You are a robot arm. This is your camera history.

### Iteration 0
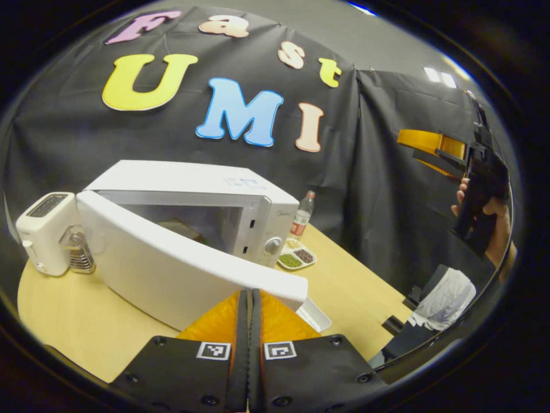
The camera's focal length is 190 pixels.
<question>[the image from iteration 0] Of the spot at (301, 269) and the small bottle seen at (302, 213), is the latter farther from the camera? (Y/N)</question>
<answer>Y</answer>
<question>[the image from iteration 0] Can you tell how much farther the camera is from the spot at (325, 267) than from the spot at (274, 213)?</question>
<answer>9.2 inches</answer>

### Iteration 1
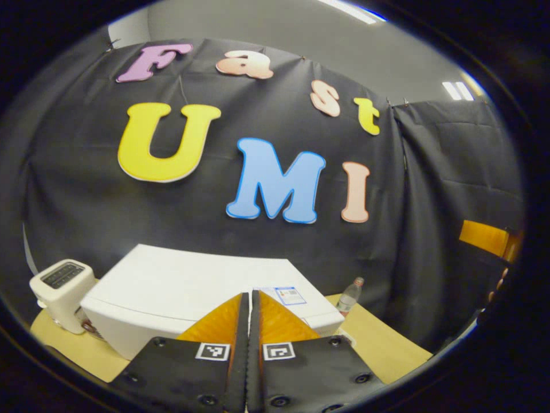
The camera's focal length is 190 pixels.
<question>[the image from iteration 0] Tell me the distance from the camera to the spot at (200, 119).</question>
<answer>23.1 inches</answer>
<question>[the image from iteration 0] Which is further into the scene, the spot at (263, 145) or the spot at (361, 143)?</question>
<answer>the spot at (361, 143)</answer>
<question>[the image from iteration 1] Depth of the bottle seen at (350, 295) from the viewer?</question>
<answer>19.1 inches</answer>
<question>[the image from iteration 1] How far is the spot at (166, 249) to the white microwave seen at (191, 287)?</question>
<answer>6.8 inches</answer>
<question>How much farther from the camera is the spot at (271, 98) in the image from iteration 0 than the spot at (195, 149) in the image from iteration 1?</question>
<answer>7.6 inches</answer>
